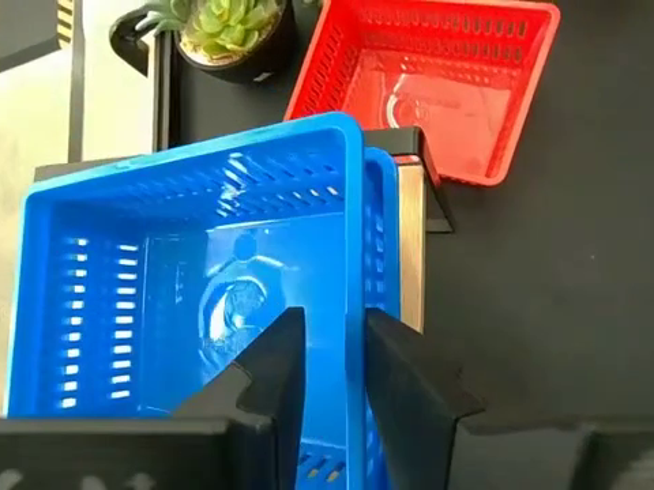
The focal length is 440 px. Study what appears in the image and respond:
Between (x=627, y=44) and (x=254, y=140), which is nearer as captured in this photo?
(x=254, y=140)

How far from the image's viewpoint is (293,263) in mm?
186

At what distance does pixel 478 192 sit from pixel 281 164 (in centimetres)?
22.1

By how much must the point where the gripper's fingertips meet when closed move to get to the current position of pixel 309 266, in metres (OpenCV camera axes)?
(-0.009, -0.011, 0.072)

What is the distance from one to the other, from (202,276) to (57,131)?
189.3 cm

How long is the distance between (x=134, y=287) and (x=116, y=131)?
1.62 metres

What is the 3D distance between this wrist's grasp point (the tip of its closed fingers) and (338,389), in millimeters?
68

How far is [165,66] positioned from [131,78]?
1.40 metres

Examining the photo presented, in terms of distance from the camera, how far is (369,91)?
0.36 metres

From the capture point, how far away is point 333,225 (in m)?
0.18

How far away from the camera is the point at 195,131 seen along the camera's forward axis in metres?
0.42

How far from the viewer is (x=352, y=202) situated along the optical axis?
0.375ft

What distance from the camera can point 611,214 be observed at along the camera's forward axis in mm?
299

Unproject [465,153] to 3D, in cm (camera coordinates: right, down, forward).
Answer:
(10.0, -6.7, 33.2)

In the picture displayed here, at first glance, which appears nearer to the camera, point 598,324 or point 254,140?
point 254,140

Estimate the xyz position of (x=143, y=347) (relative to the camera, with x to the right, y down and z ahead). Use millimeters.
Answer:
(-93, 52, 216)

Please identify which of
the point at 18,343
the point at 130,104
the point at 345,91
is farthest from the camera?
the point at 130,104

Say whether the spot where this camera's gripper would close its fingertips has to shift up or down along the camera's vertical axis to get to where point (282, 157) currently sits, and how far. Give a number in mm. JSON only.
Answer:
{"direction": "up", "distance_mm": 48}

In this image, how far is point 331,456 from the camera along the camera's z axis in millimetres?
164

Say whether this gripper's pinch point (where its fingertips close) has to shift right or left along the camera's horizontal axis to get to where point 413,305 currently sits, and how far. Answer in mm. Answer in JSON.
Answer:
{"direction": "right", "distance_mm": 34}

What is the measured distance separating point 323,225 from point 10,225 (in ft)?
6.76

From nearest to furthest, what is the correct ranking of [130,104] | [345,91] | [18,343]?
1. [18,343]
2. [345,91]
3. [130,104]

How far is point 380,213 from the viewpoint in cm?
13.8

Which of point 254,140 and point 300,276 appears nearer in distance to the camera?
point 254,140

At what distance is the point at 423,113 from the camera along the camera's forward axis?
34.5cm

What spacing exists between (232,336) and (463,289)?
190 millimetres

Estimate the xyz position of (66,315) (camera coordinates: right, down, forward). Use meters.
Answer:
(-0.118, 0.032, 0.190)
